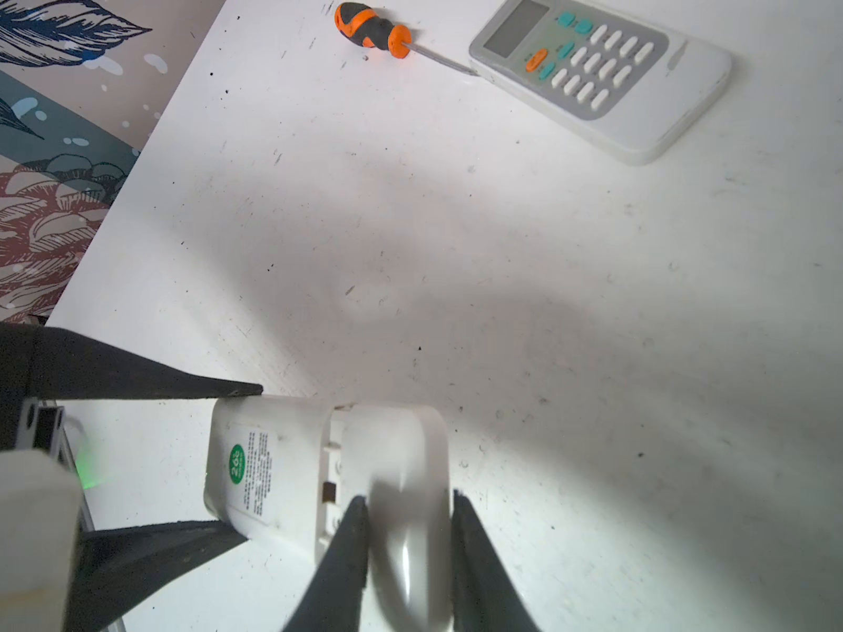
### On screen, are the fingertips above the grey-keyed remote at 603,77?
No.

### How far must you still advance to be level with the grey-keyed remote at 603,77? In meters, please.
Approximately 0.145m.

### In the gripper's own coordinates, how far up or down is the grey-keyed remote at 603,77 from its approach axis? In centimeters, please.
It's 10.5cm up in the gripper's frame.

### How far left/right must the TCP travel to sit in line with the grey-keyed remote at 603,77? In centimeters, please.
9.9cm to the right or so.

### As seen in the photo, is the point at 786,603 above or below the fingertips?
The point at 786,603 appears below the fingertips in the photo.

